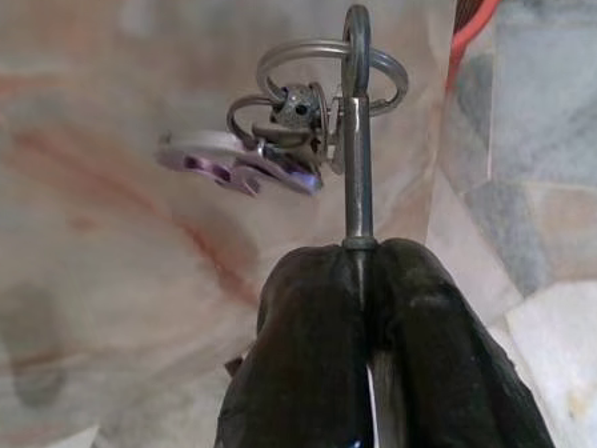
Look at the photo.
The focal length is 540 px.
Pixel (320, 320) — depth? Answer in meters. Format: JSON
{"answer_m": 0.068}
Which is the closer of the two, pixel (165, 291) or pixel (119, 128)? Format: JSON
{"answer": "pixel (119, 128)"}
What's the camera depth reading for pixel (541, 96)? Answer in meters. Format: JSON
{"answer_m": 0.830}
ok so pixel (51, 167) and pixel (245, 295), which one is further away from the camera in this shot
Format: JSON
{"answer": "pixel (245, 295)"}
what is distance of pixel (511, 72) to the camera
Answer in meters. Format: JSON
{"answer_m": 0.852}
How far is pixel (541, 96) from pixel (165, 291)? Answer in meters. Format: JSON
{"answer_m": 0.731}
